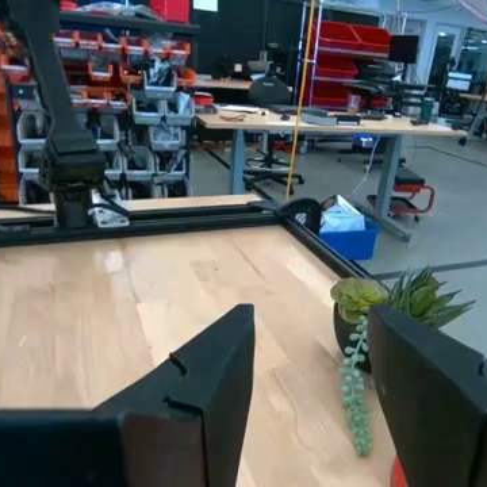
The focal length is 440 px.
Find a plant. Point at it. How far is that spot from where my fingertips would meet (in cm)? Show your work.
Where the fingertips would meet: at (309, 321), depth ≈ 10.9 cm
Plant: at (353, 380), depth ≈ 42.1 cm
Ahead = object depth - fingertip depth = 42.1 - 10.9 = 31.2 cm
Right of the fingertips ≈ 7.3 cm
Down from the fingertips ≈ 11.1 cm
Distance = √(ahead² + right² + down²) = √(31.2² + 7.3² + 11.1²) = 33.9 cm
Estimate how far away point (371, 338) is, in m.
0.10
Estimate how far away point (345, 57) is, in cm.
444.2
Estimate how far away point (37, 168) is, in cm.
218.7
